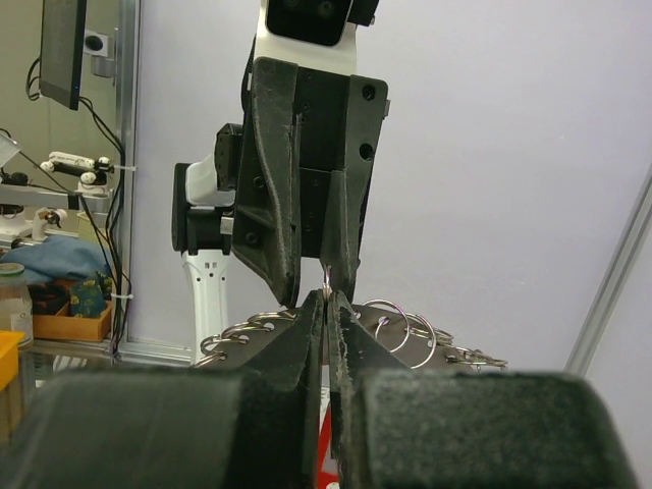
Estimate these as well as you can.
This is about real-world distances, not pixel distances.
Input: Can you estimate how far the spot at pixel <445, 252> is from the spot at pixel <405, 215>?
Output: ~11.9 centimetres.
Input: Please report the distance between the lens and the spot at pixel <405, 215>.
Output: ~80.2 centimetres.
Input: How far is the spot at pixel <28, 273> from the spot at pixel <571, 317>?
Output: ~122.7 centimetres.
Input: From the camera, how far is the spot at pixel <505, 312>?
Output: ~88.1 centimetres.
Input: What's the distance to the spot at pixel <445, 252> from the camera position?
Output: ~83.0 centimetres.
